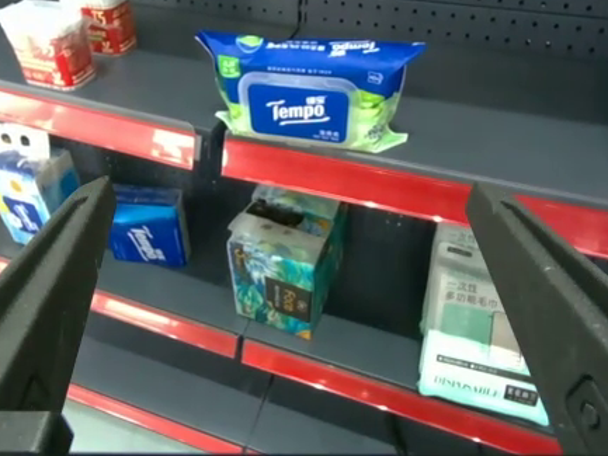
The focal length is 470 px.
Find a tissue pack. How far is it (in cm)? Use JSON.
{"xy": [149, 232], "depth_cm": 77.8}
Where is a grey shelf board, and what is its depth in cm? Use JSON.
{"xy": [152, 87], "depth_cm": 54.0}
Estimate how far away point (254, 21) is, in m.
0.691
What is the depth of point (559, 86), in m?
0.545
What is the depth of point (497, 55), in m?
0.600
